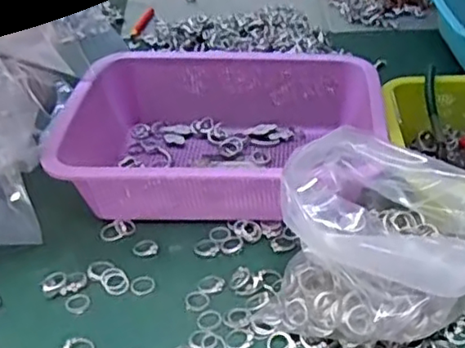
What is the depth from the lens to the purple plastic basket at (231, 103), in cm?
65.5
